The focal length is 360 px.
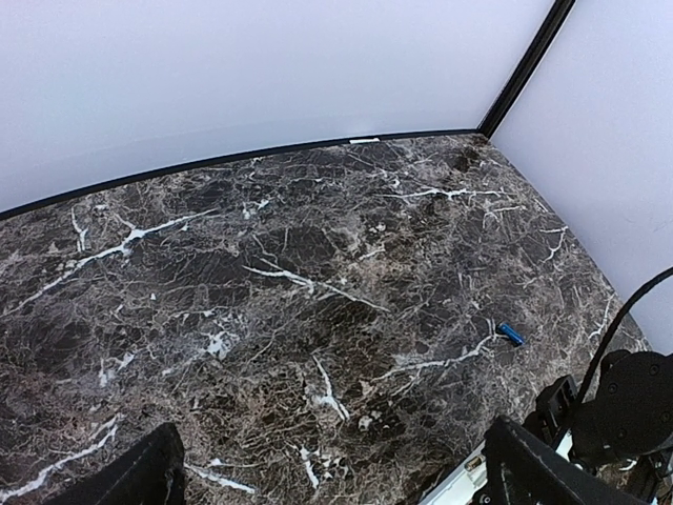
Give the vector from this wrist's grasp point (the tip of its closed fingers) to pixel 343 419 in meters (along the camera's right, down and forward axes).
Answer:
(0.012, 0.102, 0.225)

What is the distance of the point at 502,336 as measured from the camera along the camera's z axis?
1.401 ft

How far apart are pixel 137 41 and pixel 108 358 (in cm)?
32.6

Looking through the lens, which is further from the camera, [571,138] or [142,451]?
[571,138]

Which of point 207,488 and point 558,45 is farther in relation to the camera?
point 558,45

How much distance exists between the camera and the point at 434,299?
432 mm

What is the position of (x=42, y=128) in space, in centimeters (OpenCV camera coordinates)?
(-32.9, -14.4, 30.9)

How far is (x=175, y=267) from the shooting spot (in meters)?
0.36

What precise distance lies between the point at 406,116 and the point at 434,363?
1.542ft

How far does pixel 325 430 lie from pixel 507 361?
0.25 metres

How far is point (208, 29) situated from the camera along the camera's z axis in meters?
0.34

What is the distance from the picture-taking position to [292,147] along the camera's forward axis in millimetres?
533

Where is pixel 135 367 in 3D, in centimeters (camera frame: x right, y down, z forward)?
(-17.8, 10.5, 29.0)

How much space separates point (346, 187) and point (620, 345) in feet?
1.85

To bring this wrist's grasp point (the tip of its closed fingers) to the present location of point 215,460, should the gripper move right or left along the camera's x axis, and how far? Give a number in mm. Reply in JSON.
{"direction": "left", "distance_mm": 99}

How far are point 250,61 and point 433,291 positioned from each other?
37.1 centimetres

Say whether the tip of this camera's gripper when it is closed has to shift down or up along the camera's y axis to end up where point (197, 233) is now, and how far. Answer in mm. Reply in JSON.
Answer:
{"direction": "up", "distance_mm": 78}

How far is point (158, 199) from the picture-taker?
0.41m

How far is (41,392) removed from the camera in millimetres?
243

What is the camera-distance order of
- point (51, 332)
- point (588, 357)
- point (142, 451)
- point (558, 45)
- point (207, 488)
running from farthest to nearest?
point (558, 45), point (588, 357), point (51, 332), point (207, 488), point (142, 451)

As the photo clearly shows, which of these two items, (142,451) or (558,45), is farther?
(558,45)

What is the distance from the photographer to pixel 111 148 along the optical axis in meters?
0.39

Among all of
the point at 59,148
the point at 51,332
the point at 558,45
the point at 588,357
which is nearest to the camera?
the point at 51,332

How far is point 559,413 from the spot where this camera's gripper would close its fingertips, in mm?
236

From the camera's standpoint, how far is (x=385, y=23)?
447 mm

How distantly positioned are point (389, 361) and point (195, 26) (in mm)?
424

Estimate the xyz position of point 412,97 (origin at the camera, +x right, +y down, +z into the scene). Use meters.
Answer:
(0.157, -0.288, 0.611)
